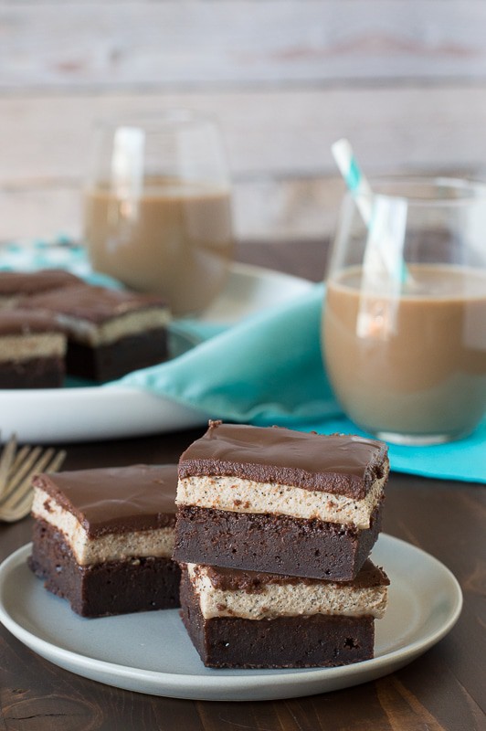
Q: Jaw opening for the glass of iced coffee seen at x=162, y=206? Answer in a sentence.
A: The real-world width of the glass of iced coffee seen at x=162, y=206 is close to 9.4 centimetres.
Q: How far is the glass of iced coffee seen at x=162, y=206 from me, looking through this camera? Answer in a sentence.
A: Looking through the camera, the glass of iced coffee seen at x=162, y=206 is about 97.0 centimetres away.
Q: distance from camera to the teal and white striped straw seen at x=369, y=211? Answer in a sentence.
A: The camera sees the teal and white striped straw seen at x=369, y=211 at a depth of 74.5 centimetres.
